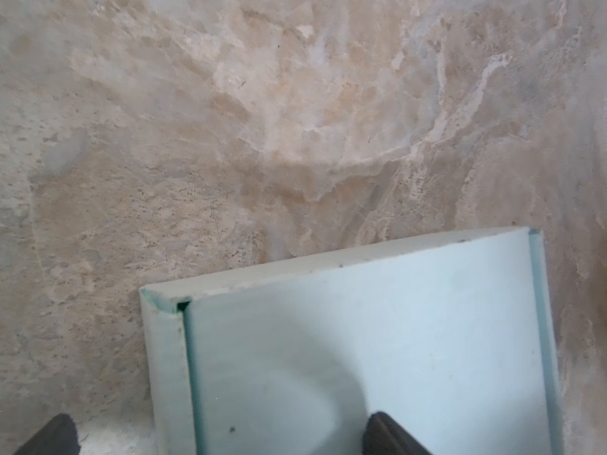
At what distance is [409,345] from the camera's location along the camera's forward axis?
0.376 ft

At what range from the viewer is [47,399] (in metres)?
0.084

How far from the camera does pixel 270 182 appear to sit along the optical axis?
0.136m

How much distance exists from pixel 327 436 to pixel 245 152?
3.68 inches

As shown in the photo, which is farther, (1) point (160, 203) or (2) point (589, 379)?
(2) point (589, 379)

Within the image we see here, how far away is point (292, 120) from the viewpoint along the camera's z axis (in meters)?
0.144

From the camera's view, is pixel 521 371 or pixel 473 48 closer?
pixel 521 371

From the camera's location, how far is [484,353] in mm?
139

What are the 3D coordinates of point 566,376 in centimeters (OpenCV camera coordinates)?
(16.4, 9.1, 26.4)

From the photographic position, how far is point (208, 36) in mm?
123

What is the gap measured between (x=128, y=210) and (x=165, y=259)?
0.79 inches

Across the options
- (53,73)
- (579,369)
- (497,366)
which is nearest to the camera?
(53,73)

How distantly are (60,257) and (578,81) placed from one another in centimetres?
34.0

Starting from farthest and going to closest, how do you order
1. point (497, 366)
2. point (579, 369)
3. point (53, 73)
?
point (579, 369), point (497, 366), point (53, 73)

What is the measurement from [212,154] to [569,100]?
0.266 m

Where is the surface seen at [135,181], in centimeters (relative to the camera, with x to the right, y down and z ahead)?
(-5.7, -1.5, 10.4)

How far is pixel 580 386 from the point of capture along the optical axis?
0.274m

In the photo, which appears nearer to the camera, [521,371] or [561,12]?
[521,371]

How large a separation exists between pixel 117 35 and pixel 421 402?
0.493ft

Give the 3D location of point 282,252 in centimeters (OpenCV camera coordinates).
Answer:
(-1.0, 1.0, 13.8)

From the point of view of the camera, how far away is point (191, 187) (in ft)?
0.381

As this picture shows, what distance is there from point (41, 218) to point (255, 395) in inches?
3.13

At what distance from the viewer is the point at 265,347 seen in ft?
0.273
